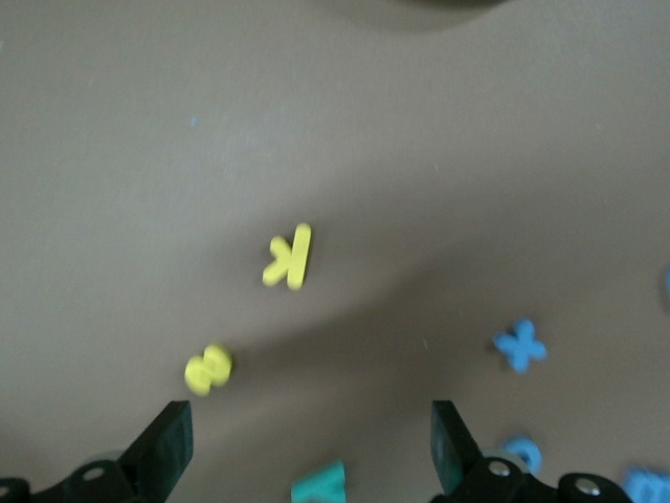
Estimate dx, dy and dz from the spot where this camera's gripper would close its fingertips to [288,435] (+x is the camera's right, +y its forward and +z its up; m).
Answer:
(-0.020, 0.078, -0.045)

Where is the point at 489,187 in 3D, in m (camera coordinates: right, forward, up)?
(0.087, 0.234, 0.040)

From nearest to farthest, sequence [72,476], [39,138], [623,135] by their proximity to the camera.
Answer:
[72,476], [39,138], [623,135]

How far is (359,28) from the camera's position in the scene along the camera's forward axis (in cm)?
21.7

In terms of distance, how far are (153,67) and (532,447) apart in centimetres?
31.4

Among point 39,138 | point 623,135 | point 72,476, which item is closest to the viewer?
point 72,476

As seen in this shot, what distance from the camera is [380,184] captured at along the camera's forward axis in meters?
0.23

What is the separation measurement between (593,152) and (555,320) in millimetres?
102

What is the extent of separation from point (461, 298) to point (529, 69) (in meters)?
0.14

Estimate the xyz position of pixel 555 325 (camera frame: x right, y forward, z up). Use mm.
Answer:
(134, 249, -43)

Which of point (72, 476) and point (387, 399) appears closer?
point (72, 476)

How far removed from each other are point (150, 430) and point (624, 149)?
28.1 centimetres

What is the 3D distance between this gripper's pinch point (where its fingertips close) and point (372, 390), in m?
0.09

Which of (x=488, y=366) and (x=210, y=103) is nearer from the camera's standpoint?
(x=210, y=103)

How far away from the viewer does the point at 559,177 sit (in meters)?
0.24

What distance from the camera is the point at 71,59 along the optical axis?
206mm

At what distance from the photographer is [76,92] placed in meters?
0.21

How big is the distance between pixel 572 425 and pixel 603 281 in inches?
3.74

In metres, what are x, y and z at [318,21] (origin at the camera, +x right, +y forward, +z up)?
(-0.010, 0.214, 0.125)

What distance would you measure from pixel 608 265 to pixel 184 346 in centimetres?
25.8

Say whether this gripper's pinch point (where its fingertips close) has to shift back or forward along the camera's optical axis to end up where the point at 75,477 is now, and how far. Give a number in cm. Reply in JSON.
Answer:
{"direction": "back", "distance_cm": 6.2}

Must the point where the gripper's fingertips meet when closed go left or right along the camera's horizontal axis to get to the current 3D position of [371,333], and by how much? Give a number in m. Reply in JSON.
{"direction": "right", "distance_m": 0.030}

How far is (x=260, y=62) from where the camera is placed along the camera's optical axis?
0.21m

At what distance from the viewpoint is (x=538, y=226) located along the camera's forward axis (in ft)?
0.79

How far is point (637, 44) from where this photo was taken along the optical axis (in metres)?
0.23

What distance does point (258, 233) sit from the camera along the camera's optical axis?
0.740 ft

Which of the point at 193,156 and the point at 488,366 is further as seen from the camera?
the point at 488,366
